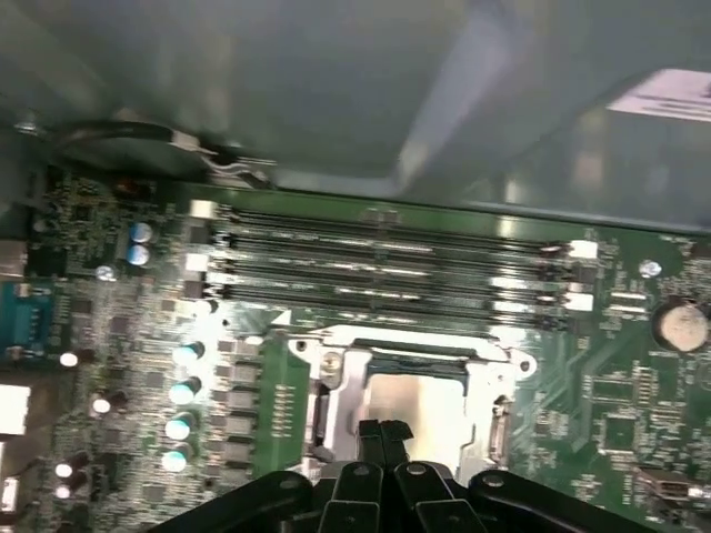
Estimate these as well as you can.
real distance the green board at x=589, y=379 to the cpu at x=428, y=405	0.073 meters
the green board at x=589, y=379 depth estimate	0.188 meters
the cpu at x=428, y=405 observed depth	0.176 meters
